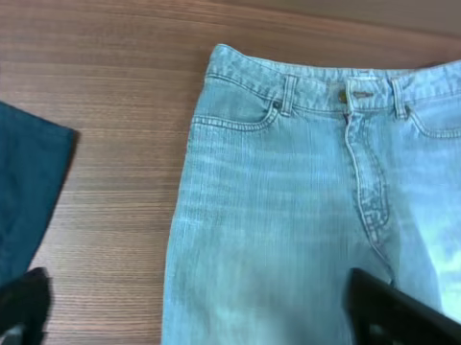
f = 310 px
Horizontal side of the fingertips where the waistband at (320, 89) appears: right
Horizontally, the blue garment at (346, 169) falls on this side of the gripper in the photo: right
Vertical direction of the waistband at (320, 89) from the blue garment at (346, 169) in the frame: up
